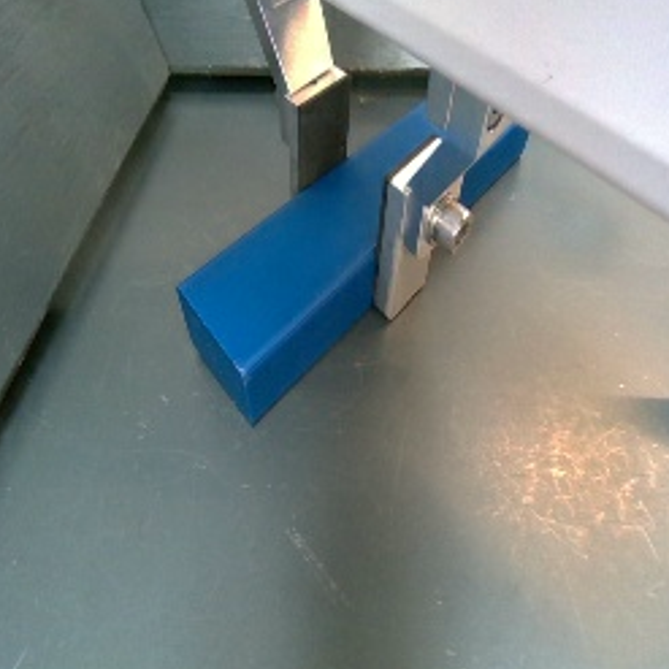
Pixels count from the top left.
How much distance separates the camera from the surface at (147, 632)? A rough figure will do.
The depth is 9 centimeters.
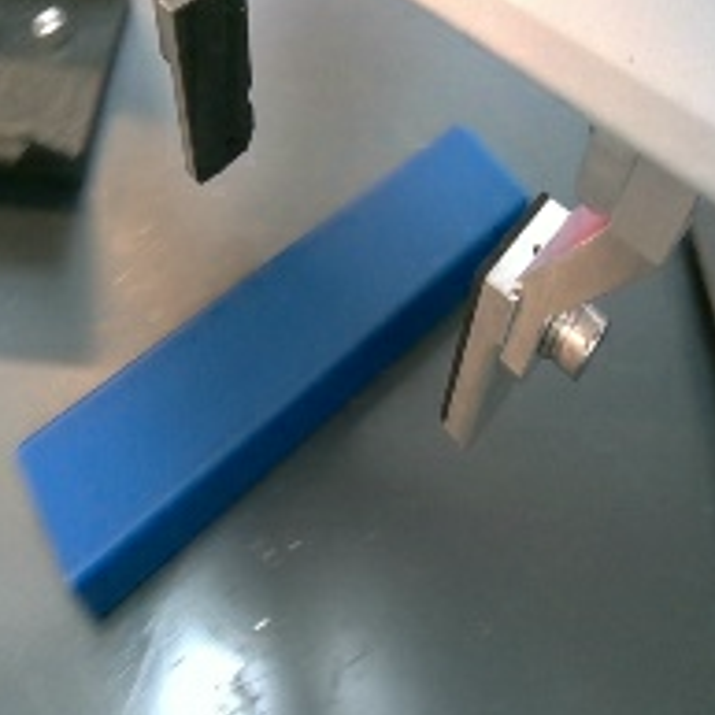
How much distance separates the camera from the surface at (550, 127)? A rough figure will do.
The depth is 22 centimeters.
